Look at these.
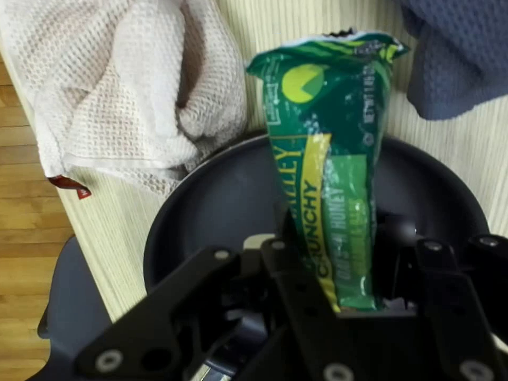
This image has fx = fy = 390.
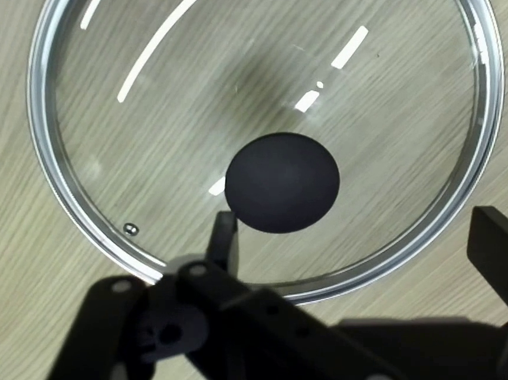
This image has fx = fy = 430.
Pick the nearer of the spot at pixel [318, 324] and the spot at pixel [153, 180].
the spot at pixel [318, 324]
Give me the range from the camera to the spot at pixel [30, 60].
24 centimetres
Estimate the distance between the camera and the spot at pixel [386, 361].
9 centimetres
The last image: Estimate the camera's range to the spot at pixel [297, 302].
35 centimetres
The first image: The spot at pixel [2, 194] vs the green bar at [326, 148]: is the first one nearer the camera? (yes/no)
no
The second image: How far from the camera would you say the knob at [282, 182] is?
21 centimetres
